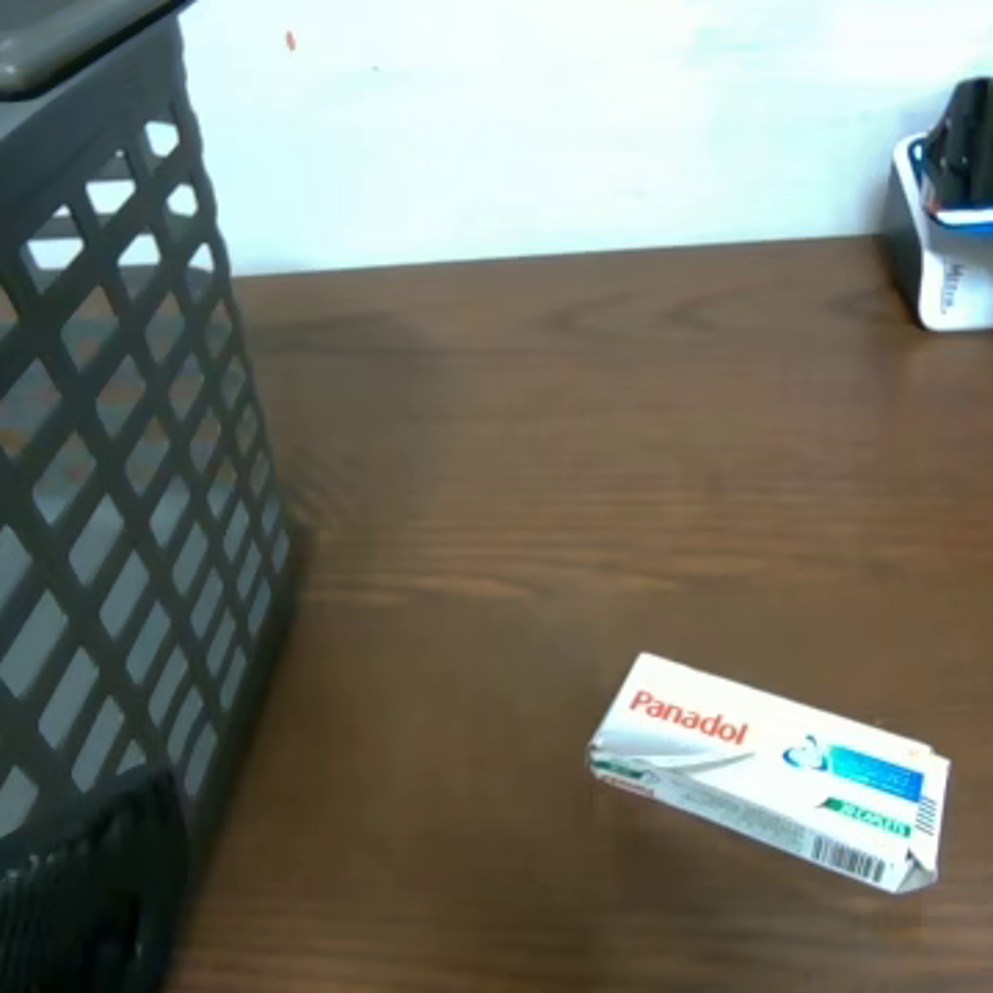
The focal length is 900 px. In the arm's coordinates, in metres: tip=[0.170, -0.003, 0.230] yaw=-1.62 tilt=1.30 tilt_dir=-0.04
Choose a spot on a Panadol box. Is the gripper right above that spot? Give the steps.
Panadol box: at (826, 787)
Going straight down, the gripper lands: below the image
Offset right in the image ≈ 0.074 m
Offset up in the image ≈ 0.126 m
Image right, in the arm's axes = (cos(yaw), sin(yaw)) = (cos(-1.62), sin(-1.62)) = (-0.049, -0.999)
Image up, in the arm's axes = (-sin(yaw), cos(yaw)) = (0.999, -0.049)
Move = offset right × image right + offset up × image up = 0.074 × (-0.049, -0.999) + 0.126 × (0.999, -0.049) = (0.122, -0.080) m
New position = tip + move = (0.170, -0.003) + (0.122, -0.080) = (0.292, -0.083) m
Distance to move = √(0.122² + (-0.080)²) = 0.146 m
Lined up (within 0.02 m)? 0.146 ≥ 0.02, so no
